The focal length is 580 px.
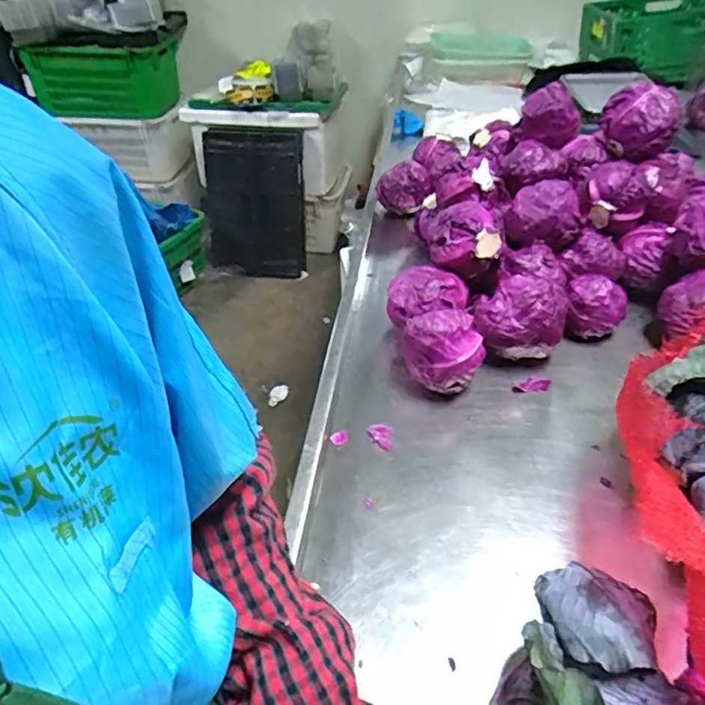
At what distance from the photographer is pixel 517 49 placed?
1677 millimetres

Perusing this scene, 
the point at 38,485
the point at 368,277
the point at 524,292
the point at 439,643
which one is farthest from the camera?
the point at 368,277

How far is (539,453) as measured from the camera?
72.1 centimetres

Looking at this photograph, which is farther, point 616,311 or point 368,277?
point 368,277

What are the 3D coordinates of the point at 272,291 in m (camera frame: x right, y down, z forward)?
(-0.313, -0.239, 2.264)

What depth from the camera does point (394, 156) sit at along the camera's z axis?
1.62 meters

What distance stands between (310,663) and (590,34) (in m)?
1.93

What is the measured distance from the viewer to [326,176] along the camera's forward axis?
2305 millimetres

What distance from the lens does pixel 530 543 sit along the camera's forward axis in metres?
0.63

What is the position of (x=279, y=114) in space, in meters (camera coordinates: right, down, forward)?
(-0.269, -0.878, 2.126)

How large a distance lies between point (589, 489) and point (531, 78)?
1.51 metres

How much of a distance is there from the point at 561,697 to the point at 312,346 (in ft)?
5.33

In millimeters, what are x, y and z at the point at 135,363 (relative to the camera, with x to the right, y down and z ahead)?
(-85, 4, 224)

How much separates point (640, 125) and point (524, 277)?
368mm

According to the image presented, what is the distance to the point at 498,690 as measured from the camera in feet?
1.68

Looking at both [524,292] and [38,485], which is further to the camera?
[524,292]

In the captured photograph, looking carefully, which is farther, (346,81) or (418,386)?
(346,81)

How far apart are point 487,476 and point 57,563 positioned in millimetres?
573

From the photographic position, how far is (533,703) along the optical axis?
0.50 m

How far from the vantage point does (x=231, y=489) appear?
39.4 centimetres

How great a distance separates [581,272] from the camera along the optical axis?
35.76 inches

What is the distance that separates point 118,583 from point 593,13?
2.03 m

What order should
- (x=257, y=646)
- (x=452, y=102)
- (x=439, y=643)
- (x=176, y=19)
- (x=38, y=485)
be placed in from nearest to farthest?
(x=38, y=485), (x=257, y=646), (x=439, y=643), (x=452, y=102), (x=176, y=19)
